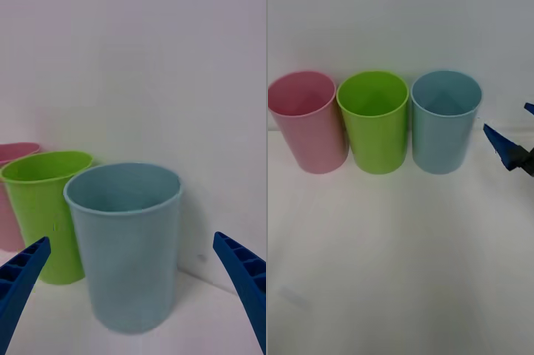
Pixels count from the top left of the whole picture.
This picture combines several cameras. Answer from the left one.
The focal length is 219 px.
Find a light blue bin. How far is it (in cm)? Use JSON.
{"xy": [127, 277], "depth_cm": 28.7}
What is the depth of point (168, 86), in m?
0.326
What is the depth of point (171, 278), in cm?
33.9
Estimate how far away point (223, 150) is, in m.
0.316
